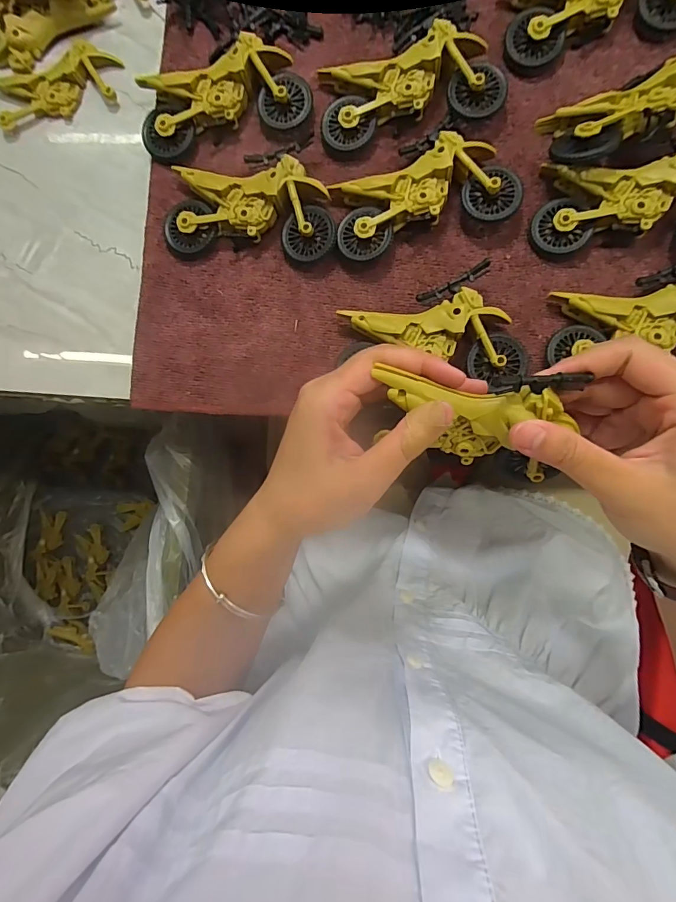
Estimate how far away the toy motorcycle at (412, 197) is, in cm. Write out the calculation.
Endpoints: (336, 246), (517, 178)
Physical size: about 12.5 cm
Apparent size = sqrt((517 - 336)^2 + (246 - 178)^2) = 193 px
Focal length: about 430 px
Distance from the camera = focal length * physical size / apparent size = 430 * 12.5 / 193 = 27.8 cm
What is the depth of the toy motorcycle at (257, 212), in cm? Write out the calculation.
Endpoints: (169, 215), (329, 199)
Physical size: about 10.8 cm
Apparent size = sqrt((329 - 169)^2 + (215 - 199)^2) = 161 px
Distance from the camera = focal length * physical size / apparent size = 430 * 10.8 / 161 = 28.8 cm
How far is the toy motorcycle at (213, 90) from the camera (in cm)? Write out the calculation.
Endpoints: (142, 130), (309, 85)
Physical size: about 11.7 cm
Apparent size = sqrt((309 - 142)^2 + (130 - 85)^2) = 173 px
Distance from the camera = focal length * physical size / apparent size = 430 * 11.7 / 173 = 29.1 cm
